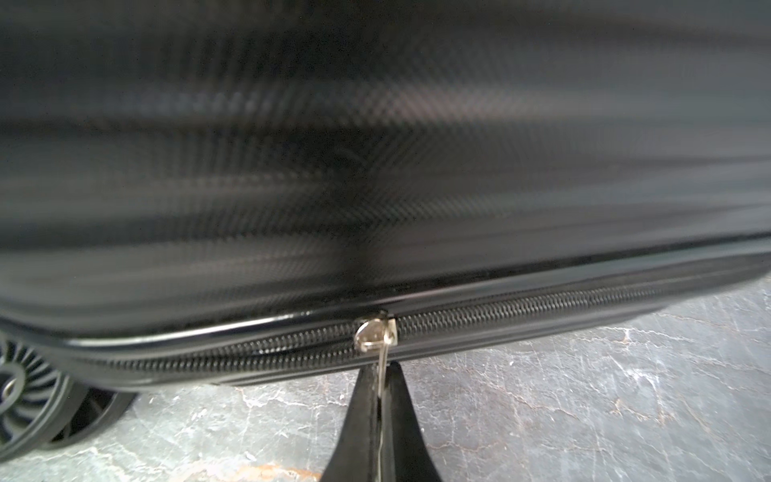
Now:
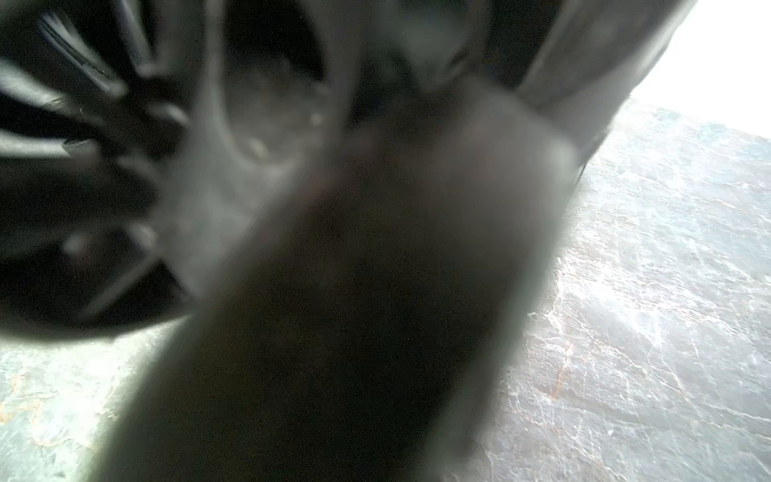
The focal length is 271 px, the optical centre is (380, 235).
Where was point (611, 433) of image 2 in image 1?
[511, 366]
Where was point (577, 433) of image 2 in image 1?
[485, 371]
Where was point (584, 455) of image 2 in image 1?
[491, 389]
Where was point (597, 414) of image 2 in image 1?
[500, 353]
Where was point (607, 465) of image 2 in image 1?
[508, 393]
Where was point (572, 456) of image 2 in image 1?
[481, 392]
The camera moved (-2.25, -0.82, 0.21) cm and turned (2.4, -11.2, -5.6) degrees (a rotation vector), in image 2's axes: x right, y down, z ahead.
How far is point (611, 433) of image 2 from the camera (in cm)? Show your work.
In image 1: (511, 366)
Lens distortion: small, but non-square pixels can throw off triangulation
Depth by eye ≈ 16.7 cm
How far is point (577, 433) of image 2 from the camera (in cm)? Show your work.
In image 1: (485, 371)
Lens distortion: small, but non-square pixels can throw off triangulation
Depth by eye ≈ 16.6 cm
